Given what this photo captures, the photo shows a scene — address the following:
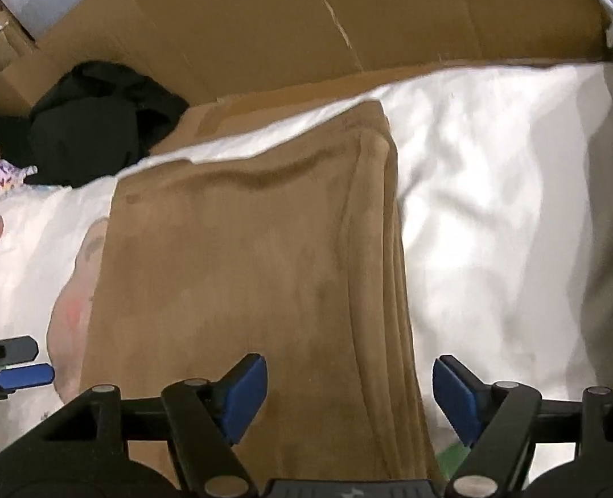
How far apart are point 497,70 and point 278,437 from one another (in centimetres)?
28.1

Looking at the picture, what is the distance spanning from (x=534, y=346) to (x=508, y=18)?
0.832 ft

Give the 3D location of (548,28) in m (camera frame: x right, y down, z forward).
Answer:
(0.184, -0.178, 0.261)

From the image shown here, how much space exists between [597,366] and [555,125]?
0.500 feet

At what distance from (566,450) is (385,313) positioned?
0.351 ft

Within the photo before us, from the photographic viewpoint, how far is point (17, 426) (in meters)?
0.372

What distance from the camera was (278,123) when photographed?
378mm

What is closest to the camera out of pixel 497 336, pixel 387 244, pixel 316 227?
pixel 497 336

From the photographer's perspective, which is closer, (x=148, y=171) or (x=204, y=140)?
(x=148, y=171)

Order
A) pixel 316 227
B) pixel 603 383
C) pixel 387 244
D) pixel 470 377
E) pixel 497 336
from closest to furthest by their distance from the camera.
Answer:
pixel 470 377 < pixel 603 383 < pixel 497 336 < pixel 387 244 < pixel 316 227

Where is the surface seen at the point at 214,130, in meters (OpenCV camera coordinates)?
(-0.109, -0.138, 0.475)

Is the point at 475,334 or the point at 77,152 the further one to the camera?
the point at 77,152

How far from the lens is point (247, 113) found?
457 millimetres

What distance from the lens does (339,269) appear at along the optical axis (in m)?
0.222

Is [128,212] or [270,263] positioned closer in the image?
[270,263]

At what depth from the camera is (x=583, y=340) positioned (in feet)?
0.556

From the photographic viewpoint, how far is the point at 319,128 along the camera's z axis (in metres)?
0.297

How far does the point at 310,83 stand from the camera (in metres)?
0.429

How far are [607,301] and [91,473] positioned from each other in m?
0.218

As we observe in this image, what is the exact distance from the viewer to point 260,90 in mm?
467

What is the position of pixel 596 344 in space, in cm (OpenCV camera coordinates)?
(13.8, 4.5, 16.5)

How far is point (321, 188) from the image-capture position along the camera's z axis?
0.266 metres

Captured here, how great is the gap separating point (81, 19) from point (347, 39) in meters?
0.385
